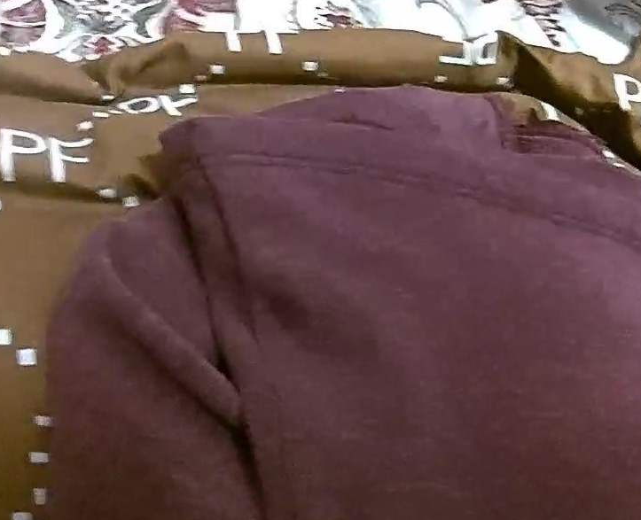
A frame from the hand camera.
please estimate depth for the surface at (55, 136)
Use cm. 22.0 cm
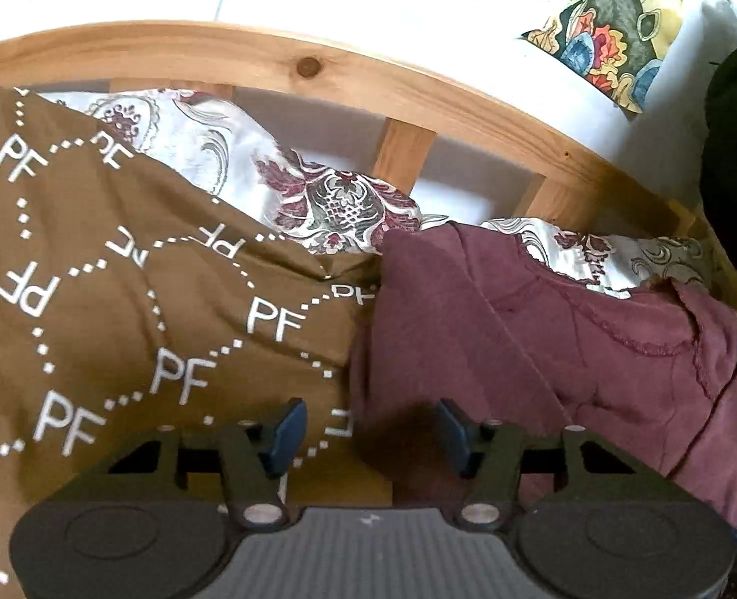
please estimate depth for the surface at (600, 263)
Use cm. 36.9 cm
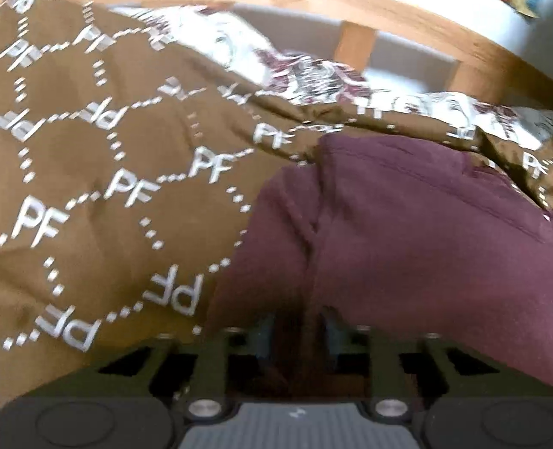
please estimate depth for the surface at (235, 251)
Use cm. 19.8 cm
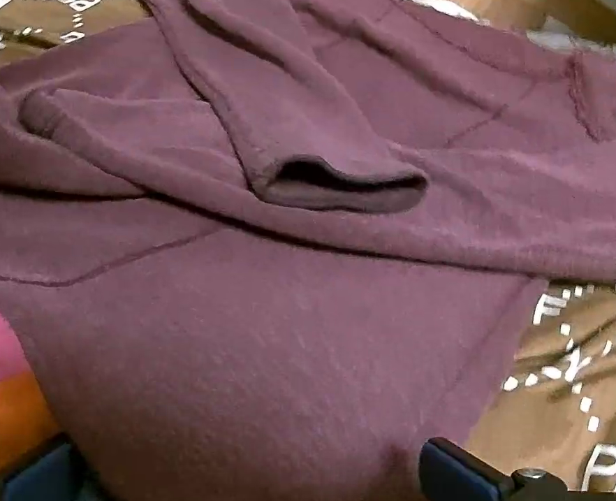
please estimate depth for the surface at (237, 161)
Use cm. 25.4 cm
